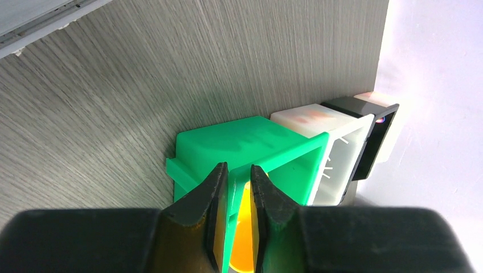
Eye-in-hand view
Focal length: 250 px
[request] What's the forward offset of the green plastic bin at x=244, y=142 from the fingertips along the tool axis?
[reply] 3.9 centimeters
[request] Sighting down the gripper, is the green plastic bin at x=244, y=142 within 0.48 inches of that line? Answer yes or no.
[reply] no
